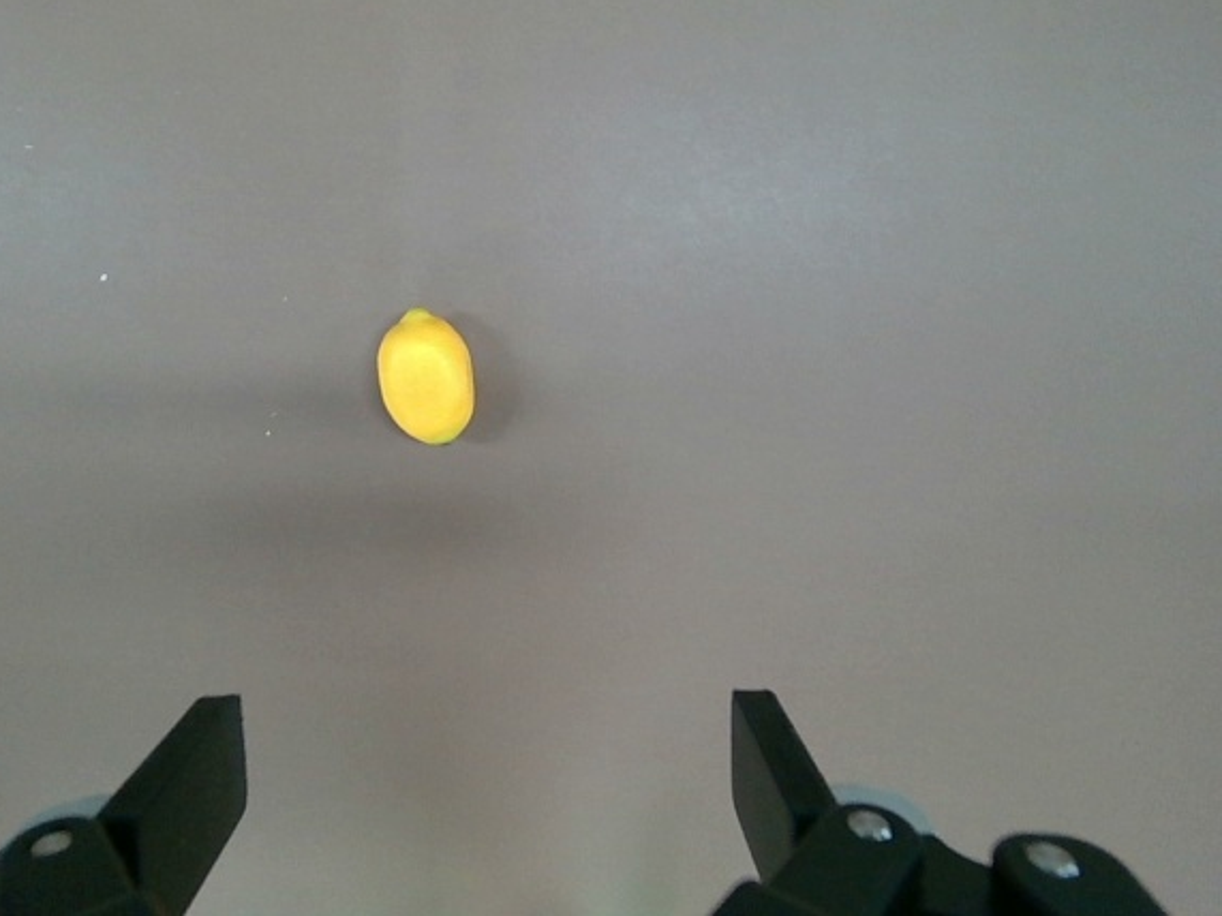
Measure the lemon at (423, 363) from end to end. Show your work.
Real size: about 9.1 cm
Edge pixels: (416, 308), (435, 444)
Size in the image = sqrt((435 - 416)^2 + (444 - 308)^2) = 137 px
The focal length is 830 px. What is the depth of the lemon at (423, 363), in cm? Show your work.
Distance = focal length * real size / size in the image = 830 * 9.1 / 137 = 55.1 cm
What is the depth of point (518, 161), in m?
0.563
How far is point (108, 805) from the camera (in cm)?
11.4
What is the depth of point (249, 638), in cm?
63.1
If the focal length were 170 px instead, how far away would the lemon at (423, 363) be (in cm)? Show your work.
Distance = focal length * real size / size in the image = 170 * 9.1 / 137 = 11.3 cm
